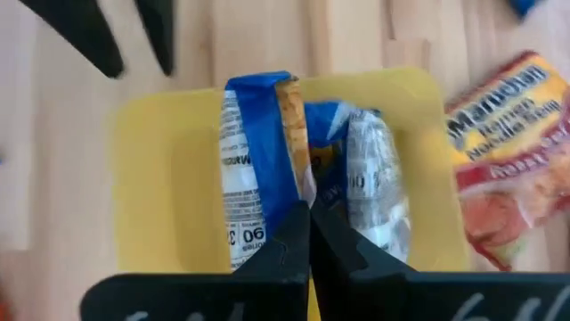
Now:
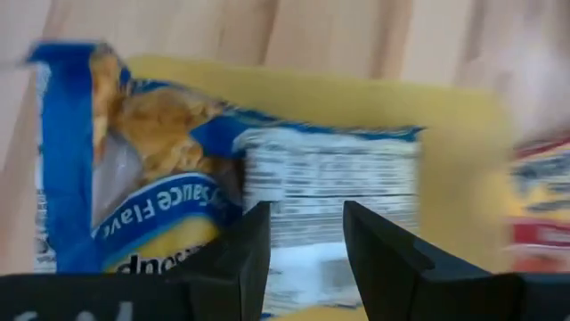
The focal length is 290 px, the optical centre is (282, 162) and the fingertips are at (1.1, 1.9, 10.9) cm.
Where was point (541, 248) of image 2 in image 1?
[490, 185]
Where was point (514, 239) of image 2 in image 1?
[466, 184]
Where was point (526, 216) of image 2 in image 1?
[471, 161]
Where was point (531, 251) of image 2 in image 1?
[482, 189]
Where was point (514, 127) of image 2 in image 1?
[442, 87]
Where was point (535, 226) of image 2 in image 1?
[480, 168]
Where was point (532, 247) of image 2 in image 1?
[482, 186]
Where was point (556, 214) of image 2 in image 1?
[494, 153]
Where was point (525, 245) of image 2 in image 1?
[477, 187]
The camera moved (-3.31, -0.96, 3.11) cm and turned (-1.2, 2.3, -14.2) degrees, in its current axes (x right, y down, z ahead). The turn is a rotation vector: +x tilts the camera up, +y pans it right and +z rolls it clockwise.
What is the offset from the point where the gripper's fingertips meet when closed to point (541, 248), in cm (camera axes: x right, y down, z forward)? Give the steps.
Same point in image 1: (490, 185)
Lens distortion: small
Corrected for the turn = (490, 185) rotated by (1.2, -2.3, 14.2) degrees = (462, 226)
Parallax in x = 462 - 541 = -79 px
Pixels from centre = 462 - 282 = 180 px
Depth = (focal length × move right - pixels from centre × move ahead) / parallax = (290 × (-3.31) - 180 × 3.11) / (-79) = (-959.9 - 559.8) / (-79) = -1519.7 / (-79) = 19.2 cm
Right of the camera ≈ 17.4 cm
Down from the camera ≈ 5.7 cm
Offset = (right, down, depth) - fingertips = (17.4, 5.7, 19.2) - (1.1, 1.9, 10.9) = (16.3, 3.8, 8.3) cm
Would the fingertips close on that exact spot? no
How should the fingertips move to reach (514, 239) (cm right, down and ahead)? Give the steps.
Same point in image 1: (466, 184)
Lens distortion: small
Corrected for the turn = (466, 184) rotated by (1.2, -2.3, 14.2) degrees = (440, 219)
Parallax in x = 440 - 514 = -74 px
Pixels from centre = 440 - 282 = 158 px
Depth = (focal length × move right - pixels from centre × move ahead) / parallax = (290 × (-3.31) - 158 × 3.11) / (-74) = (-959.9 - 491.38) / (-74) = -1451.28 / (-74) = 19.6 cm
Right of the camera ≈ 15.9 cm
Down from the camera ≈ 5.2 cm
Offset = (right, down, depth) - fingertips = (15.9, 5.2, 19.6) - (1.1, 1.9, 10.9) = (14.8, 3.3, 8.7) cm
Would the fingertips close on that exact spot? no
